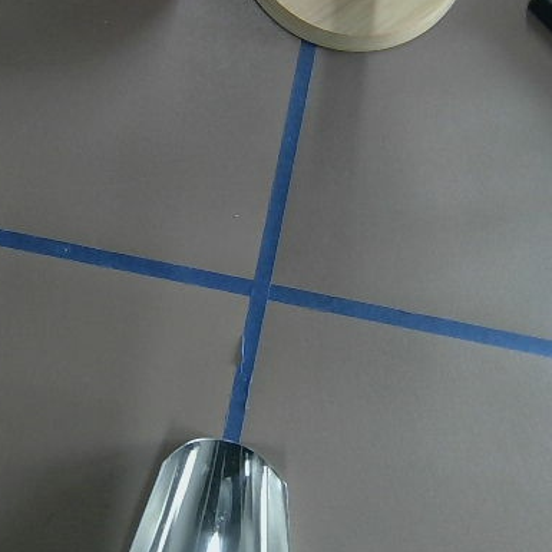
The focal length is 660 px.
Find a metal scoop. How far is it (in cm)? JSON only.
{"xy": [212, 529], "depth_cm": 35.9}
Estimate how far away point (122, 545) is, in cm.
37.5
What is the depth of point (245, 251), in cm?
39.8
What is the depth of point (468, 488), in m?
0.39
